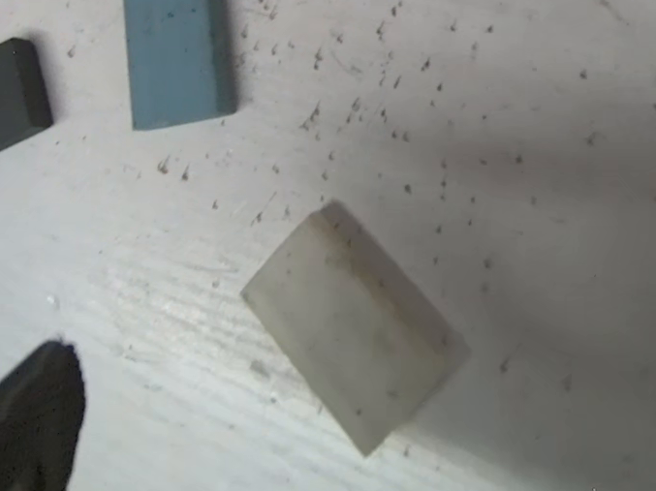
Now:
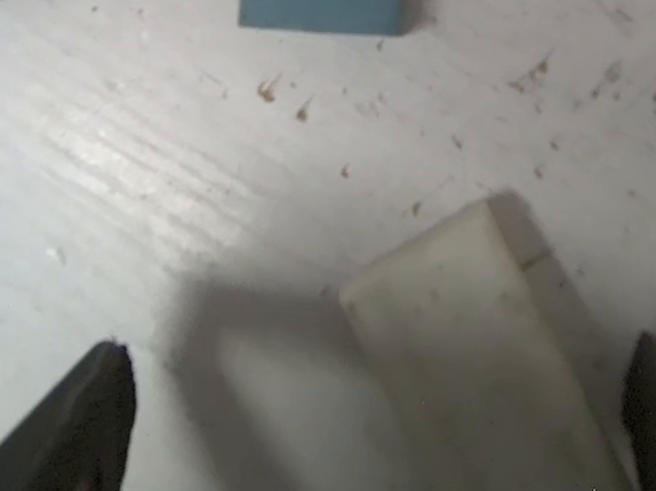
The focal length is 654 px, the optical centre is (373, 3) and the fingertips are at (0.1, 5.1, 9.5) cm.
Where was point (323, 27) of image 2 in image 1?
[183, 120]
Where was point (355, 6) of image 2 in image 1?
[195, 103]
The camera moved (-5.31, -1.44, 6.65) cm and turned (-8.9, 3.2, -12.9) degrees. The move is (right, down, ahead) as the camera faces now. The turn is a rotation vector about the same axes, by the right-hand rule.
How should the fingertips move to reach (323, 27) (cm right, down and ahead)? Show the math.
Match in image 1: (183, 120)
Lens distortion: small
Without the rotation = (183, 120) rotated by (8.9, -3.2, 12.9) degrees = (135, -30)
Parallax in x = 135 - 323 = -188 px
Pixels from centre = 135 - 373 = -238 px
Depth = (focal length · move right - pixels from centre · move ahead) / parallax = (654 · (-5.31) - (-238) · 6.65) / (-188) = (-3472.74 - (-1582.7)) / (-188) = -1890.04 / (-188) = 10.1 cm
Right of the camera = (x - centre x) · depth / focal length = (323 - 373) · 10.1 / 654 = -0.8 cm
Down from the camera = (y - centre y) · depth / focal length = (27 - 3) · 10.1 / 654 = 0.4 cm
Offset = (right, down, depth) - fingertips = (-0.8, 0.4, 10.1) - (0.1, 5.1, 9.5) = (-0.9, -4.7, 0.6) cm
Between the fingers? no
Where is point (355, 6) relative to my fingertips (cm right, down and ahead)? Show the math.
Match in image 1: (195, 103)
Lens distortion: small
Without the rotation = (195, 103) rotated by (8.9, -3.2, 12.9) degrees = (150, -44)
Parallax in x = 150 - 355 = -205 px
Pixels from centre = 150 - 373 = -223 px
Depth = (focal length · move right - pixels from centre · move ahead) / parallax = (654 · (-5.31) - (-223) · 6.65) / (-205) = (-3472.74 - (-1482.95)) / (-205) = -1989.79 / (-205) = 9.7 cm
Right of the camera = (x - centre x) · depth / focal length = (355 - 373) · 9.7 / 654 = -0.3 cm
Down from the camera = (y - centre y) · depth / focal length = (6 - 3) · 9.7 / 654 = 0.0 cm
Offset = (right, down, depth) - fingertips = (-0.3, 0.0, 9.7) - (0.1, 5.1, 9.5) = (-0.4, -5.1, 0.2) cm
Between the fingers? no
